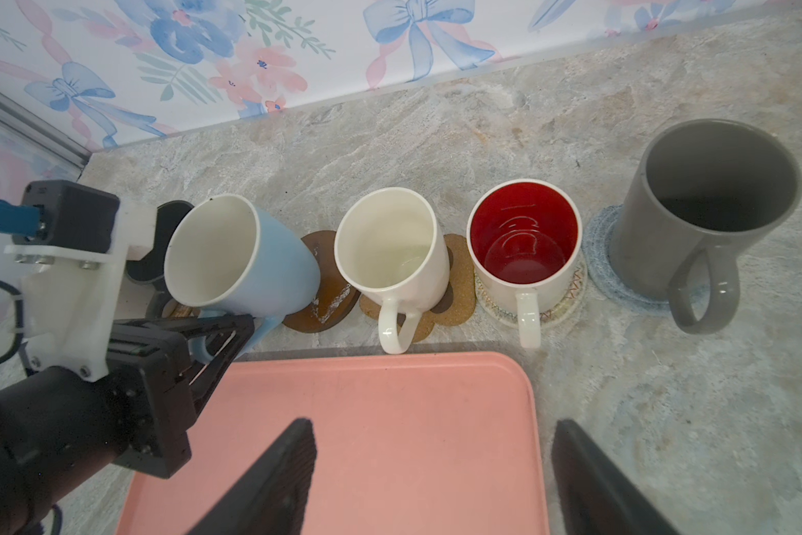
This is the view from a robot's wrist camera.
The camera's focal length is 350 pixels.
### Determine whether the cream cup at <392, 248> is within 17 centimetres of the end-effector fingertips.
no

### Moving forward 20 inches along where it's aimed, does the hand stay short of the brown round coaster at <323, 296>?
no

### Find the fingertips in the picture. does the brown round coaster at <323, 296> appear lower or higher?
higher

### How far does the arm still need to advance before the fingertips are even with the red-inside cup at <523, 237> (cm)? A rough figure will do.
around 23 centimetres

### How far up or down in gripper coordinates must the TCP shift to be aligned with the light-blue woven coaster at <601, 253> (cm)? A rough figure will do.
down 7 centimetres

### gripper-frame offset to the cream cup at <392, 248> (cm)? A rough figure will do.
left 4 centimetres, down 6 centimetres, forward 22 centimetres

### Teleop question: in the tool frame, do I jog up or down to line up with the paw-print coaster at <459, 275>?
down

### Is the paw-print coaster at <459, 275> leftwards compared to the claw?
no

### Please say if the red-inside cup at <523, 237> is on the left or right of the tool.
right

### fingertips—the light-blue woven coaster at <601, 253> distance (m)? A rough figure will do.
around 0.28 metres

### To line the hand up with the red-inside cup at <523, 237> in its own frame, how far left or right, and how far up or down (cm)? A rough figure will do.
right 8 centimetres, down 5 centimetres

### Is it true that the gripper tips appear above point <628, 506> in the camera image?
yes

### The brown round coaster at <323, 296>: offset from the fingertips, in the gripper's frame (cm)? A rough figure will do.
left 12 centimetres, down 13 centimetres, forward 25 centimetres

